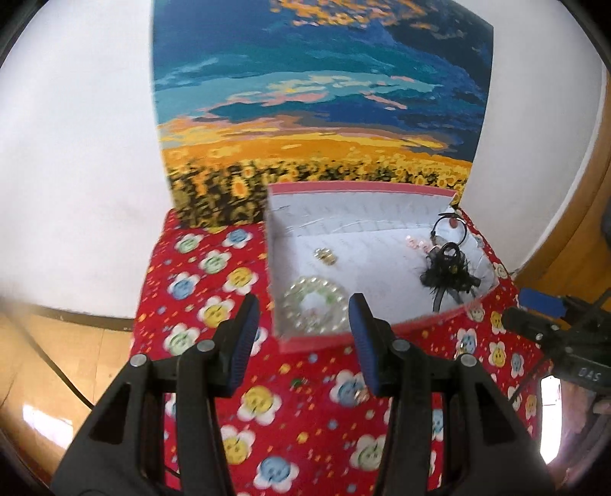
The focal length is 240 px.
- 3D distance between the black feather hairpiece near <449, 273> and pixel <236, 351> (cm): 26.2
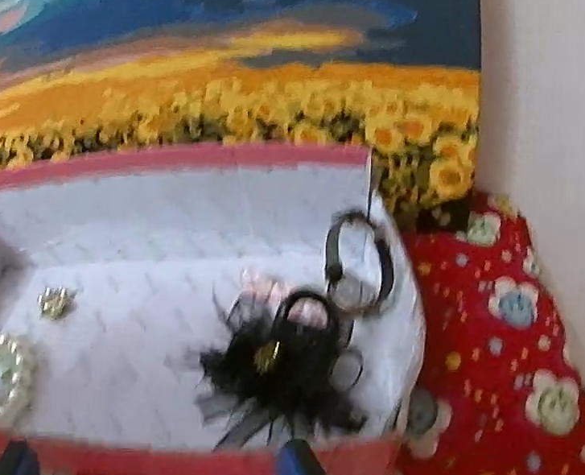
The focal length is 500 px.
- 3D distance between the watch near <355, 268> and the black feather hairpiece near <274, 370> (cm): 12.1
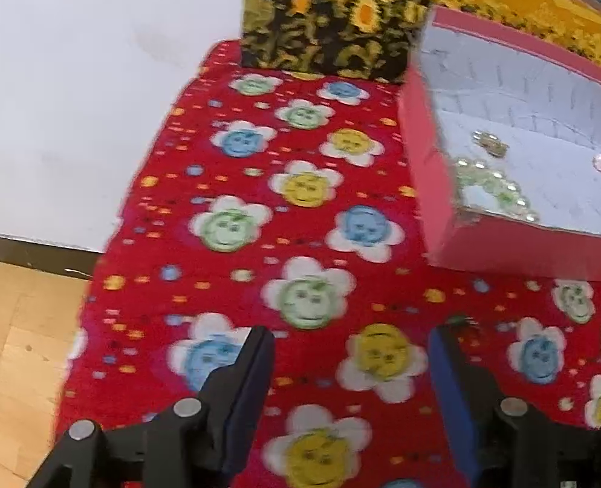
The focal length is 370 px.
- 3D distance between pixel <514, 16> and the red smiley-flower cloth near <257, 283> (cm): 29.7
